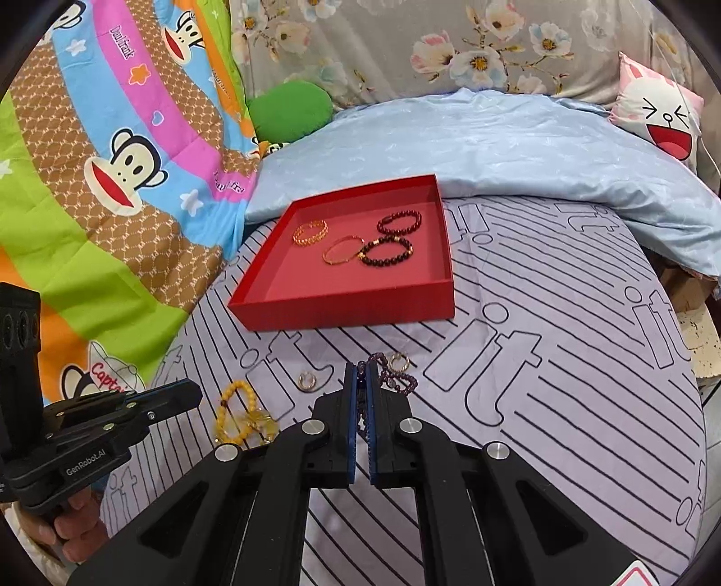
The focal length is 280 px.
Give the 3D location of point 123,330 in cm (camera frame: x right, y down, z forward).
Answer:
(-38.7, 4.3, 33.0)

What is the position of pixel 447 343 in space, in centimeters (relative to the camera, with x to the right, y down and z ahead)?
(7.6, 3.6, 24.0)

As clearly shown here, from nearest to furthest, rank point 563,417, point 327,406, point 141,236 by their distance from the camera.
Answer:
point 327,406 → point 563,417 → point 141,236

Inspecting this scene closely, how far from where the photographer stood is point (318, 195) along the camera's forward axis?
1.412ft

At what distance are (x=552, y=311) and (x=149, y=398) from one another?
1.069ft

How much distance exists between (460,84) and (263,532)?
1234 mm

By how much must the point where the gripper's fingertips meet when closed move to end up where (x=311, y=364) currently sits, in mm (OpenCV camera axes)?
(-51, 24, 139)

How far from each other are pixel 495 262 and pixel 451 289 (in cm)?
10.6

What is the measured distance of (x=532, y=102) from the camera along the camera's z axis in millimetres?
641

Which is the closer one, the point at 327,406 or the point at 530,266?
the point at 327,406

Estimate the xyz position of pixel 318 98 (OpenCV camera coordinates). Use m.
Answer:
(-0.174, -0.817, 0.889)

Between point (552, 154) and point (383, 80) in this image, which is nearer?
point (552, 154)

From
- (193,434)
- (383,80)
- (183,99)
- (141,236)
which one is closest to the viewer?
(193,434)

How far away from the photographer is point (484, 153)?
0.425 metres

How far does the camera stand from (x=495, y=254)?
0.295 meters

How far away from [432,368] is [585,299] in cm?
17.7

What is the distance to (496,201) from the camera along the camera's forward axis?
14.38 inches

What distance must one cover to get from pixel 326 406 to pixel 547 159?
533 mm

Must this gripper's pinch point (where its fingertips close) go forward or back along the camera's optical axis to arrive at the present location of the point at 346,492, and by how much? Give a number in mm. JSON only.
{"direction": "forward", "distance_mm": 47}

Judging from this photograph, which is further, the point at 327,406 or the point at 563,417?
the point at 563,417

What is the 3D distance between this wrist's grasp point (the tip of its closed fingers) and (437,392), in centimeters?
10.9

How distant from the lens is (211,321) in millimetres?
363

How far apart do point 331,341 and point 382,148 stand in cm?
46.8

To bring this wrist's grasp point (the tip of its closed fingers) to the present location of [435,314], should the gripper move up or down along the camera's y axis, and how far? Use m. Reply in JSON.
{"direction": "up", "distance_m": 0.026}

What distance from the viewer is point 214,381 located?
0.286 meters

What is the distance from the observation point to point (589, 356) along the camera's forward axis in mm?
181

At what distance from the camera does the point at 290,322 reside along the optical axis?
0.955 feet
